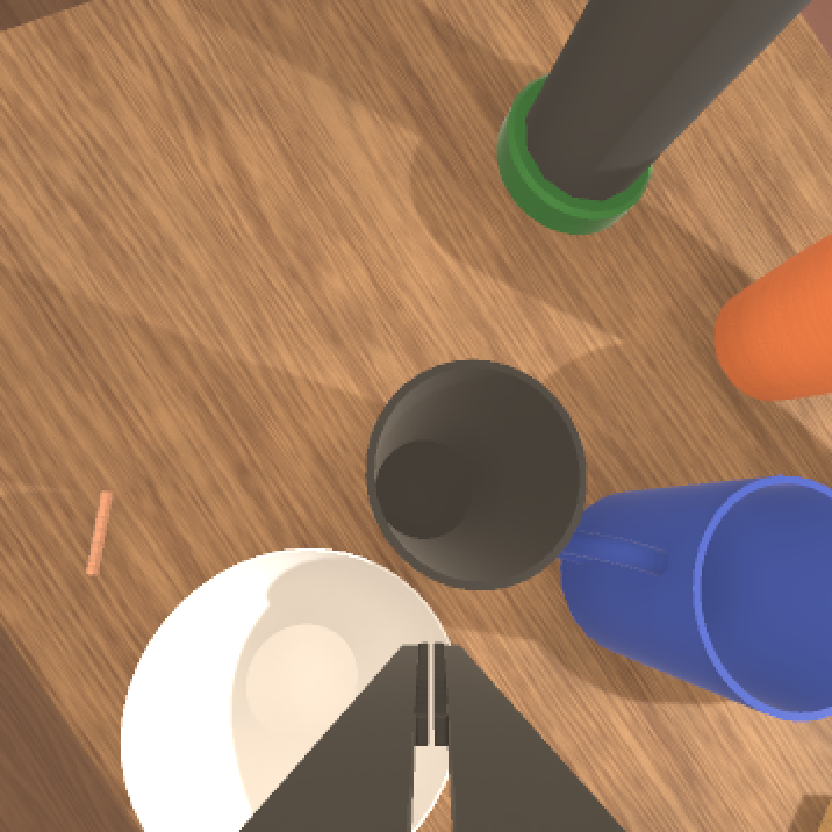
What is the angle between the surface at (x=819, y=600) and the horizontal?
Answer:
90 deg
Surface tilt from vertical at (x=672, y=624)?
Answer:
0 deg
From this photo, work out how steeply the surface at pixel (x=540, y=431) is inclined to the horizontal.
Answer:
82 deg
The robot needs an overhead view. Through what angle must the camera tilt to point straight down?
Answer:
16 deg
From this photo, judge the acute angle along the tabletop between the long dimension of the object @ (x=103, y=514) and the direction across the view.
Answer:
84 deg
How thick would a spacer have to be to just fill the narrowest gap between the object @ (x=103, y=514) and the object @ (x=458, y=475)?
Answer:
4 inches
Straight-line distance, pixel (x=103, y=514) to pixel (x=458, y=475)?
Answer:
6 inches
